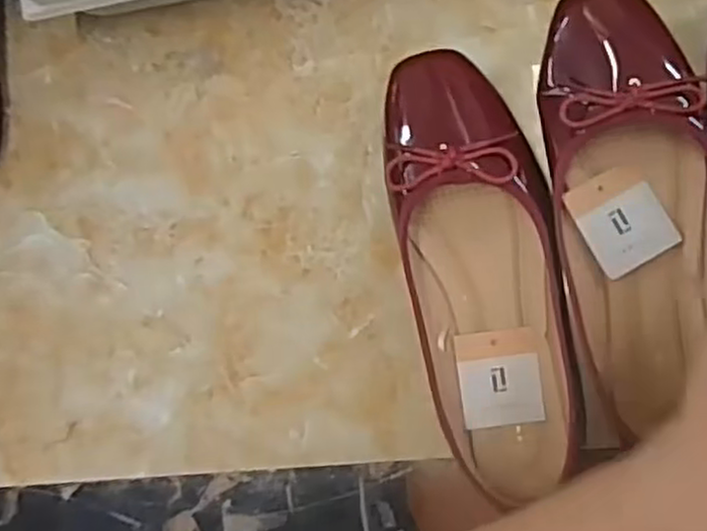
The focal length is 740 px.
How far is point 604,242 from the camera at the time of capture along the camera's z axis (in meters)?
0.37

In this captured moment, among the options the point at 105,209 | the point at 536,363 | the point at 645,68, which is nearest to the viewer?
the point at 645,68

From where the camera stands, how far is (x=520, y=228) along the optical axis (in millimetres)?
389

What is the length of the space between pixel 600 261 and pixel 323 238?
161 millimetres

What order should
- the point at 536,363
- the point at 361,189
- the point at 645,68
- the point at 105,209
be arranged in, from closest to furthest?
the point at 645,68 < the point at 536,363 < the point at 361,189 < the point at 105,209

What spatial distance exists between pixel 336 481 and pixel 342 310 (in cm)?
10.5

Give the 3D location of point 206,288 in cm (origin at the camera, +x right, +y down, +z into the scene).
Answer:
(-8.3, 1.4, 46.1)

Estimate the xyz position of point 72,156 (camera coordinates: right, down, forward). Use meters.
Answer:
(-0.163, -0.065, 0.480)

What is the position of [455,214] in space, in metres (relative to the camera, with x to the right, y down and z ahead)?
(0.057, -0.028, 0.397)

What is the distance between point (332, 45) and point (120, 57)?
0.426 ft

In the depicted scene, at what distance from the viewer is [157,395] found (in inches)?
18.68

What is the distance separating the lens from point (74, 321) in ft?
1.60

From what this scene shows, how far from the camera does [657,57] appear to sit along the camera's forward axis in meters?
0.34

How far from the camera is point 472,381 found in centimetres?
39.3

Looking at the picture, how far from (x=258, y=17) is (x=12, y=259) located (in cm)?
21.5

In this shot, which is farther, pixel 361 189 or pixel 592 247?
pixel 361 189

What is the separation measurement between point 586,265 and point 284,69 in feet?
0.67

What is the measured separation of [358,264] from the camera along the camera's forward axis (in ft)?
1.42

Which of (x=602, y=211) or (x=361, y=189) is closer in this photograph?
(x=602, y=211)

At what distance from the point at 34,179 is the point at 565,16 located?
0.33 m

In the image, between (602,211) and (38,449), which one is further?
(38,449)

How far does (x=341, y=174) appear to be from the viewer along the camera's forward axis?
1.416 ft

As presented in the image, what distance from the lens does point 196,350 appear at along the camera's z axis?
46.5 centimetres
